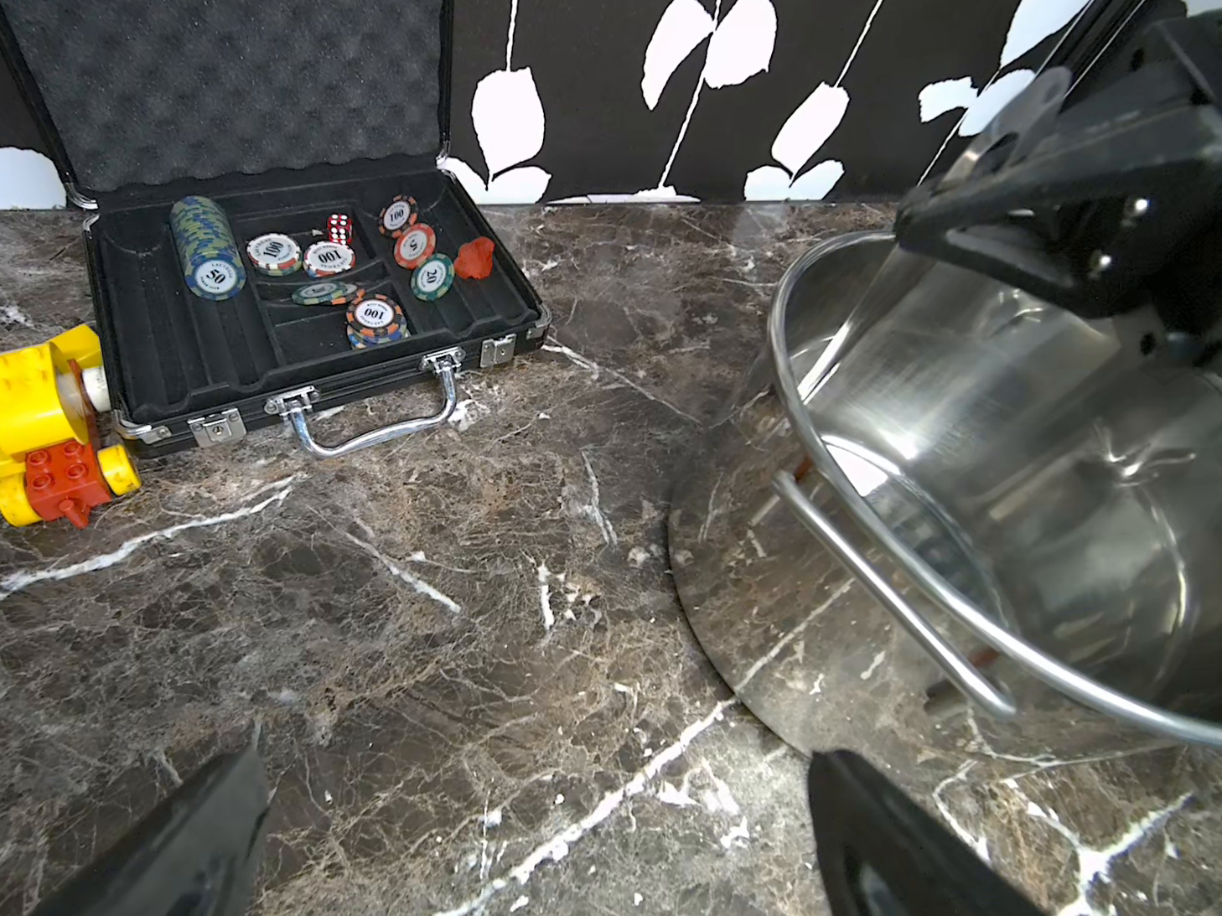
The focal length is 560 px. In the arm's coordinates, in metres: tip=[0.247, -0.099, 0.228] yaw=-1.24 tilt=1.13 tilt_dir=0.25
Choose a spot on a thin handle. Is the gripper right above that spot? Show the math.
Thin handle: pixel (963, 674)
Going straight down, the gripper lands at: (457, 868)
Error right in the picture ≈ 0.141 m
Error up in the picture ≈ 0.037 m
Picture right, in the arm's axes = (cos(yaw), sin(yaw)) = (cos(-1.24), sin(-1.24)) = (0.325, -0.946)
Picture up, in the arm's axes = (-sin(yaw), cos(yaw)) = (0.946, 0.325)
Move = error right × picture right + error up × picture up = 0.141 × (0.325, -0.946) + 0.037 × (0.946, 0.325) = (0.081, -0.121) m
Target = tip + move = (0.247, -0.099) + (0.081, -0.121) = (0.328, -0.220) m
Distance to move = √(0.081² + (-0.121)²) = 0.146 m
Lined up (within 0.02 m)? 0.146 ≥ 0.02, so no
